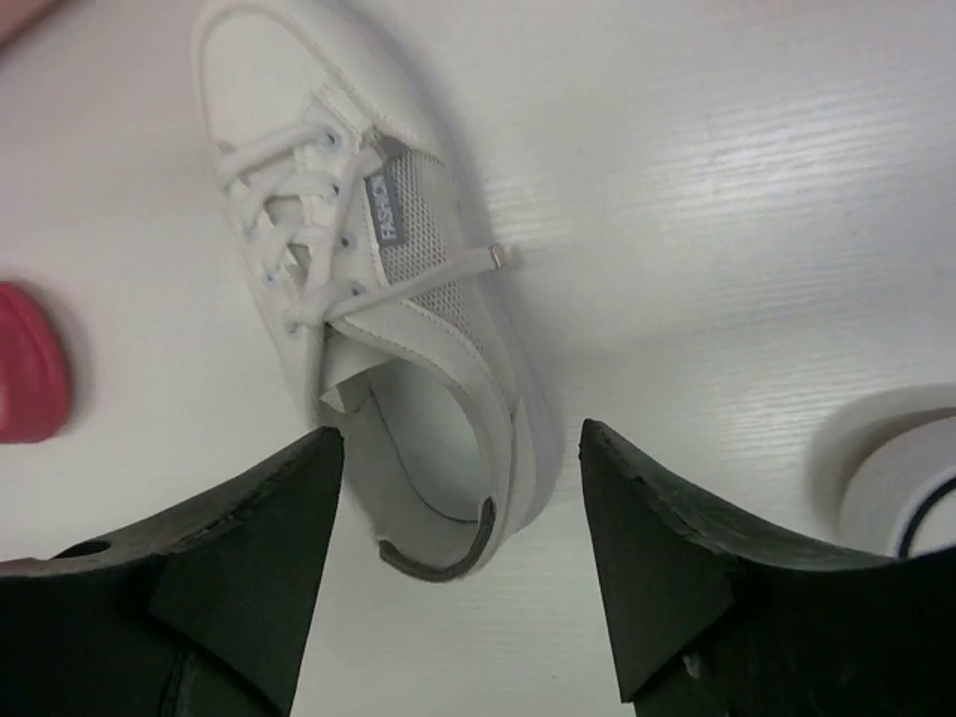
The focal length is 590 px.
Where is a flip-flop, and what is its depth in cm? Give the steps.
Pixel: (35, 380)
Edges: (35, 303), (35, 441)
Span in pixels = 441 - 303 = 138 px
Actual span ~ 7.0 cm
Distance = focal length * actual span / span in pixels = 590 * 7.0 / 138 = 29.9 cm
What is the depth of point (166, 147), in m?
0.27
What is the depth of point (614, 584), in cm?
11.6
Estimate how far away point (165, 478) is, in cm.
31.1
